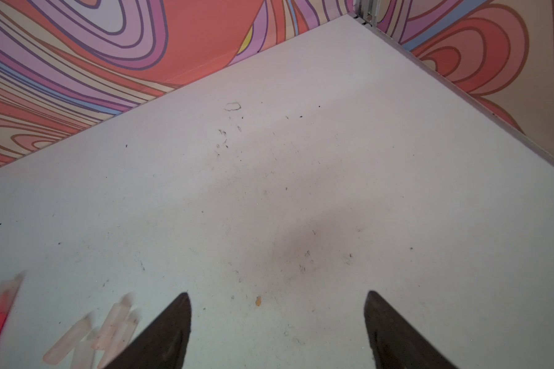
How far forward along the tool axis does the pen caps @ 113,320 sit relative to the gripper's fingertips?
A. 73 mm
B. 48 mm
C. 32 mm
A
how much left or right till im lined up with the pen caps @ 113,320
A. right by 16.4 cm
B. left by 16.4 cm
B
